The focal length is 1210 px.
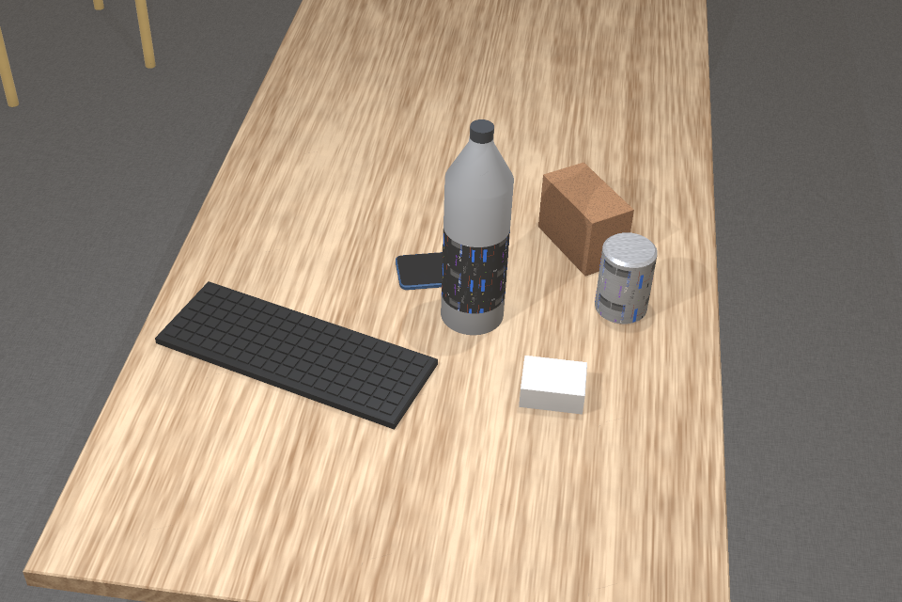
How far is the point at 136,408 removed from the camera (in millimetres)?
1538

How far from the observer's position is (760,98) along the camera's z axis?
10.752ft

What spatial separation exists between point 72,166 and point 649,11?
1.460 metres

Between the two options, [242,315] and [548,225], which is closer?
[242,315]

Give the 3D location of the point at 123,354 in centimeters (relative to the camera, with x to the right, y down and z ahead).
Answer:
(-67.0, 10.9, 247.2)

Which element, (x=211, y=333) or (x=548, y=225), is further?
(x=548, y=225)

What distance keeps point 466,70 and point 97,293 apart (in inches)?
38.78

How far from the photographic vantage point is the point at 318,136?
6.585 feet

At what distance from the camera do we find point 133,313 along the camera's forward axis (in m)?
2.564

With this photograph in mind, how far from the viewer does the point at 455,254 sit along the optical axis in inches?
62.03

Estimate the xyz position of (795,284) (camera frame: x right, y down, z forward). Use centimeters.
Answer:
(76.9, -3.7, 269.7)

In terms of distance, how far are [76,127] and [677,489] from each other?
84.19 inches

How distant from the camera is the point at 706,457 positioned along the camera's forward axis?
59.20 inches

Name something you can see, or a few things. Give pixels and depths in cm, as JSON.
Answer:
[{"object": "bottle", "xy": [476, 234], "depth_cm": 154.1}, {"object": "box", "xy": [553, 385], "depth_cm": 154.1}]

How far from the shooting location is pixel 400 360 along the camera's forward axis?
5.225ft

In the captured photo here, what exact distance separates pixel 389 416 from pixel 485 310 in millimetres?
212

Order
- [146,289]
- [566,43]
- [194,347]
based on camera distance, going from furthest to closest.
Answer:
[146,289], [566,43], [194,347]

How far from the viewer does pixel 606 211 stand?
171.4cm
